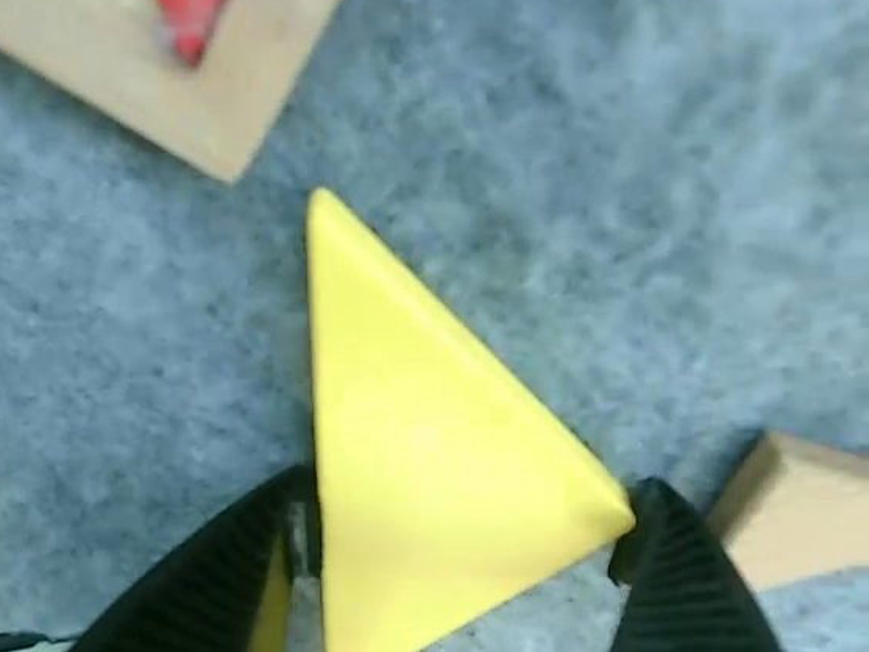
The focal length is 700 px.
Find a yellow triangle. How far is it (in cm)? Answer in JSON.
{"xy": [461, 493], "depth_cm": 10.3}
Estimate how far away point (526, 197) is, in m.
0.087
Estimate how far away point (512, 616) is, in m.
0.128
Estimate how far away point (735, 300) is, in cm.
9.2
